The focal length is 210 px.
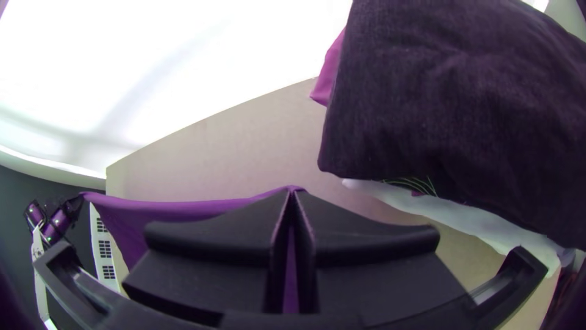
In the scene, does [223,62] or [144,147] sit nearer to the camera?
[223,62]

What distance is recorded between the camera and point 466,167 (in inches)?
2.79

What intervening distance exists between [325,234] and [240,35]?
0.33 metres

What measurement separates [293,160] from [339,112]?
0.528 feet

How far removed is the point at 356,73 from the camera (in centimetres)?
11.2

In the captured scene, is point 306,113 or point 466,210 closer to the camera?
point 466,210

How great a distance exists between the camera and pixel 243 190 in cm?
29.3

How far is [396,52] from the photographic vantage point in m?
0.10

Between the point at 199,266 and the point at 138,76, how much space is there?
0.42m

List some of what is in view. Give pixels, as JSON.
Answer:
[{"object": "t-shirt", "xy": [159, 211]}]

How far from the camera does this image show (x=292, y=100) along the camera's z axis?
29.4 cm

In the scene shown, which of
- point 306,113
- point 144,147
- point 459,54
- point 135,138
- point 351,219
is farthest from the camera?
point 135,138

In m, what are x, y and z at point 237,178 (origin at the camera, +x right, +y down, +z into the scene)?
(-0.084, 0.057, 0.302)

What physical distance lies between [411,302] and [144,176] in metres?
0.54

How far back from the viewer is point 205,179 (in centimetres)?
32.7

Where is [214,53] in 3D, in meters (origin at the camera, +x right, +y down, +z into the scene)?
(-0.135, -0.148, 0.320)

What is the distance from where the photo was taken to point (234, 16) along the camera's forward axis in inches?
10.18

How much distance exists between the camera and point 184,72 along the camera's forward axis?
343mm
